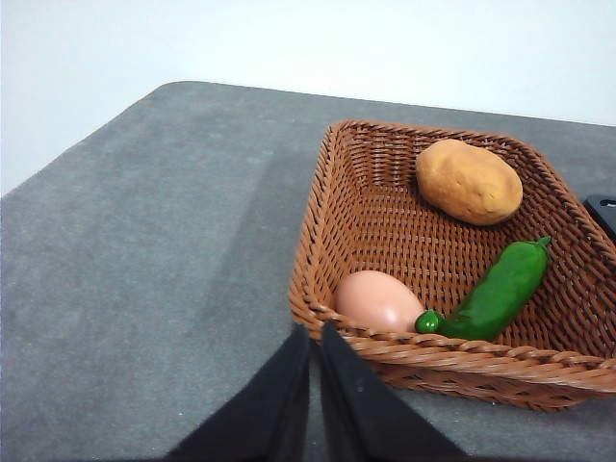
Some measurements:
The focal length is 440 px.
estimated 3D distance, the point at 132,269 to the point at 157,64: 48 centimetres
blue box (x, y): Blue box not visible
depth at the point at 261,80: 70 centimetres
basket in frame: Yes
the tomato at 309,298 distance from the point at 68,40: Not in the image
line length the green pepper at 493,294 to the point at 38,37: 74 centimetres
